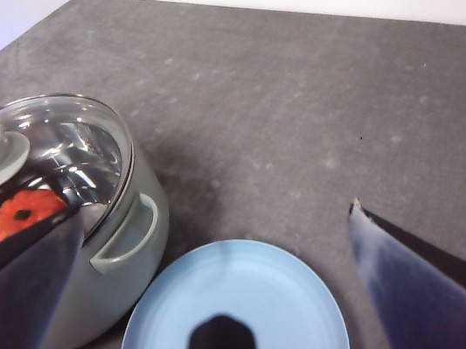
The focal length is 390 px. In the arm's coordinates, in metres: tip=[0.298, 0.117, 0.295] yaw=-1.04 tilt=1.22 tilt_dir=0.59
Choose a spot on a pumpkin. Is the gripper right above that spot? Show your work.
Pumpkin: at (25, 211)
Spot straight below the gripper: below the picture
Error right in the picture ≈ -0.209 m
Error up in the picture ≈ 0.155 m
Picture right, in the arm's axes = (cos(yaw), sin(yaw)) = (cos(-1.04), sin(-1.04)) = (0.506, -0.862)
Picture up, in the arm's axes = (-sin(yaw), cos(yaw)) = (0.862, 0.506)
Move = error right * picture right + error up * picture up = -0.209 * (0.506, -0.862) + 0.155 * (0.862, 0.506) = (0.028, 0.259) m
Target = tip + move = (0.298, 0.117) + (0.028, 0.259) = (0.326, 0.376) m
Length of the move = sqrt(0.028^2 + 0.259^2) = 0.261 m
Lined up (within 0.02 m)? 0.261 >= 0.02, so no
